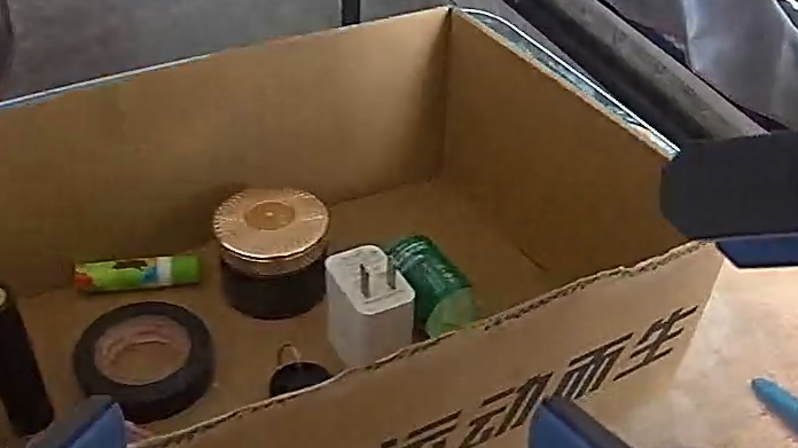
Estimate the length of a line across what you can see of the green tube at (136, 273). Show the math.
Physical span ≈ 7.0 cm
Opposite edges: (73, 279), (202, 268)
Apparent span = sqrt((202 - 73)^2 + (279 - 268)^2) = 129 px
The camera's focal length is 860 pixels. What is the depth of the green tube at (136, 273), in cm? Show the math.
Depth = focal length * physical span / apparent span = 860 * 7.0 / 129 = 46.7 cm
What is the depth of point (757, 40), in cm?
59.3
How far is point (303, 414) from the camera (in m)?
0.257
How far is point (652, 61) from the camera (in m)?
0.705
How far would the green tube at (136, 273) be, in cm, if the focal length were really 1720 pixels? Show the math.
Depth = focal length * physical span / apparent span = 1720 * 7.0 / 129 = 93.3 cm
